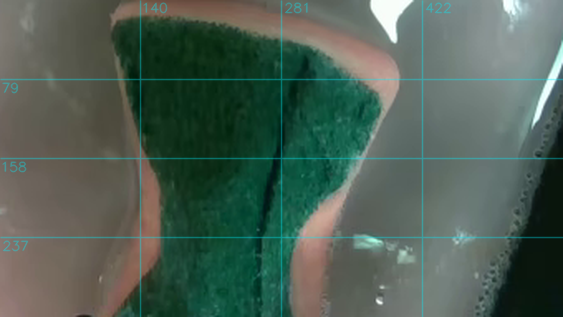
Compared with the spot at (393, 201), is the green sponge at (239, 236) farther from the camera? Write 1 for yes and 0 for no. 0
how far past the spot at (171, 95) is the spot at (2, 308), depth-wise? 3.9 cm.
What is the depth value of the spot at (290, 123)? 9.2 cm.
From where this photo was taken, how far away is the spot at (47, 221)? 12.3 cm.
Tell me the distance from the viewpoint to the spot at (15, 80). 11.3 cm.
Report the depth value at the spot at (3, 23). 11.0 cm.
